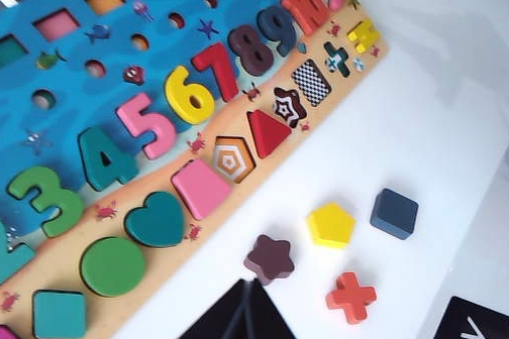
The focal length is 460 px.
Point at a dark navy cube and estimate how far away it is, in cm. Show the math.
Position in the image: (393, 216)
Opposite edges: (374, 204), (414, 224)
Size in pixels = √((414 − 374)² + (224 − 204)²) = 45 px
Physical size ≈ 3.5 cm
Depth = focal length × physical size ÷ size in pixels = 460 × 3.5 ÷ 45 = 35.8 cm
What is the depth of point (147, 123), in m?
0.311
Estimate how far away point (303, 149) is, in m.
0.380
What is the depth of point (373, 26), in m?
0.466
